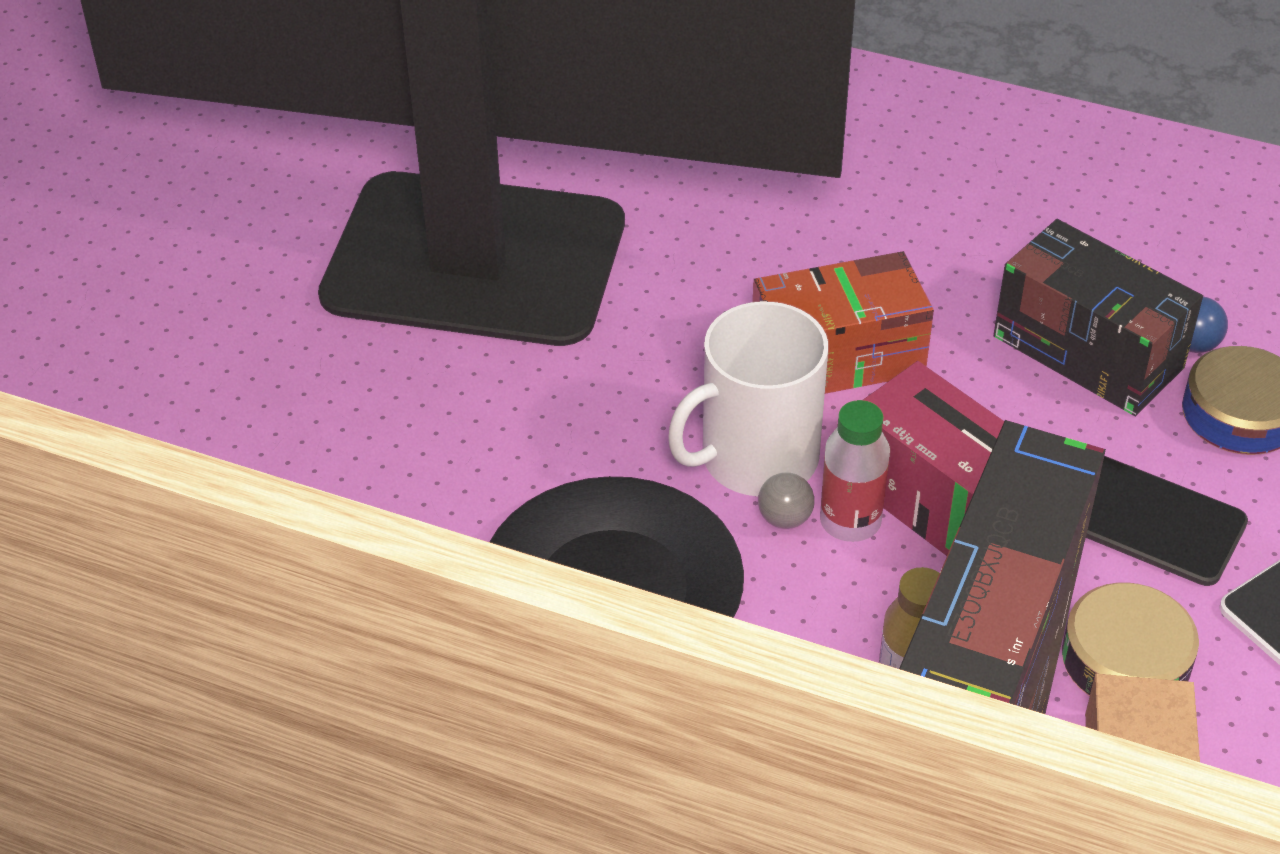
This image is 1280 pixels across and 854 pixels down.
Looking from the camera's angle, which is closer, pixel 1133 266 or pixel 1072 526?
pixel 1072 526

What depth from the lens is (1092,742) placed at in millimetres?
679

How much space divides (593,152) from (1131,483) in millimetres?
546

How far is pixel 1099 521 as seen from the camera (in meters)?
1.46

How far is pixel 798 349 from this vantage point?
1488 mm

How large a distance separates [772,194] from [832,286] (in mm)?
200

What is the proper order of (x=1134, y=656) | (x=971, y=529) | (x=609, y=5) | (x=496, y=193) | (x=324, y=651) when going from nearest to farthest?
(x=324, y=651) < (x=971, y=529) < (x=1134, y=656) < (x=609, y=5) < (x=496, y=193)

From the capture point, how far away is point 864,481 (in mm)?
1418

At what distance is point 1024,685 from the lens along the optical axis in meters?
1.06

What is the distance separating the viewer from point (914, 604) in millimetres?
1279

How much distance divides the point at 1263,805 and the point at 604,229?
3.529ft

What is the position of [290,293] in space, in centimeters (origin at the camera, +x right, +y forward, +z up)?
(-27.5, 164.3, 10.5)

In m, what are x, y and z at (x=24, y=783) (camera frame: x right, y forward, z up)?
(-0.290, 0.984, -0.168)

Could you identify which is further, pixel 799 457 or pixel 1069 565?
pixel 799 457

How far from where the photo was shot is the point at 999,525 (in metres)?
1.09

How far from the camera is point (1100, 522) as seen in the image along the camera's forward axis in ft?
4.80

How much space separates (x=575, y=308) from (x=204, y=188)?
34.9 centimetres
